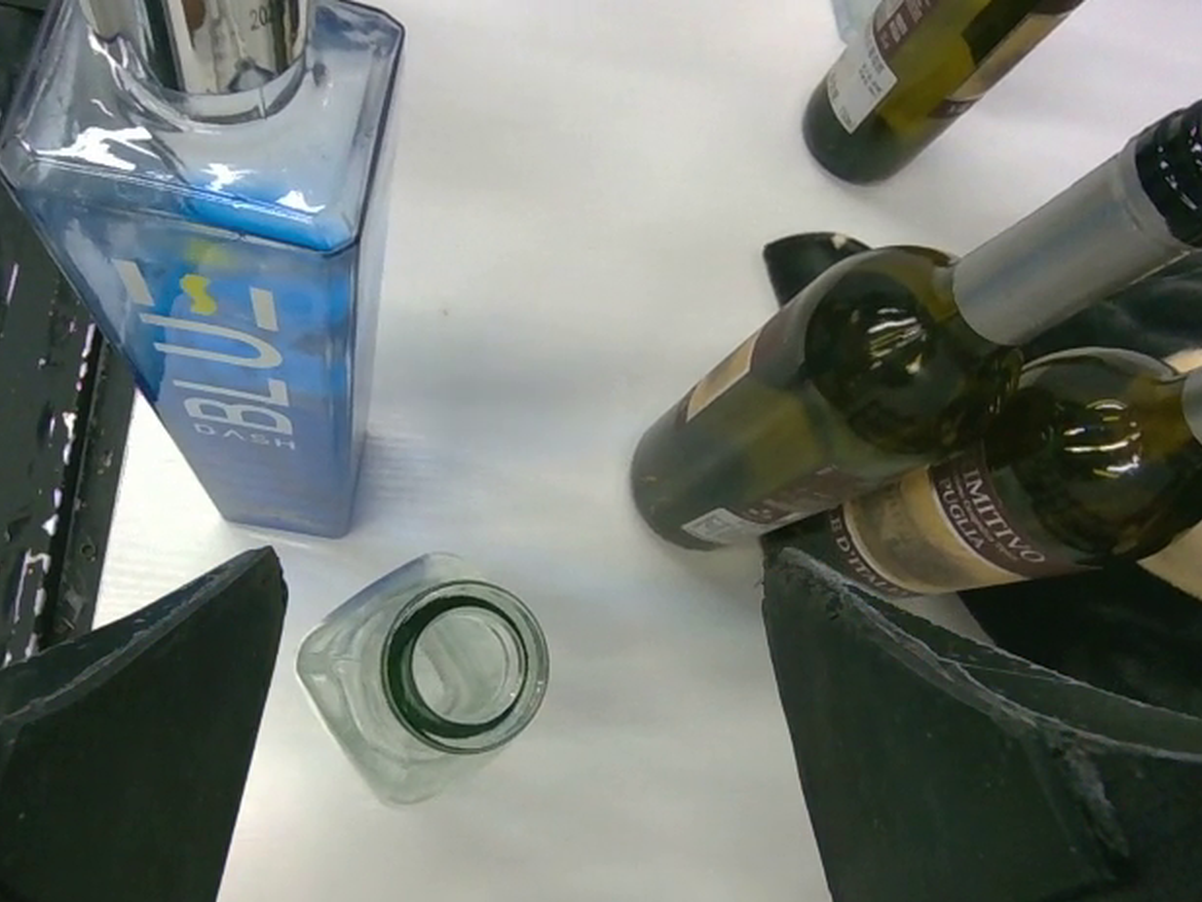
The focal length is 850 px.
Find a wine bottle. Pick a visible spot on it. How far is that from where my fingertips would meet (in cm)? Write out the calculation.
Where the fingertips would meet: at (520, 565), depth ~ 15.0 cm
Wine bottle: at (1082, 486), depth ~ 26.5 cm
Ahead = object depth - fingertip depth = 26.5 - 15.0 = 11.5 cm
Right of the fingertips ~ 17.7 cm
Down from the fingertips ~ -1.2 cm
Distance = sqrt(ahead**2 + right**2 + down**2) = sqrt(11.5**2 + 17.7**2 + (-1.2)**2) = 21.1 cm
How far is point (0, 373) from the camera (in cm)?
38.5
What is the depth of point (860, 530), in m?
0.354
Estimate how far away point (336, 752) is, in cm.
37.7
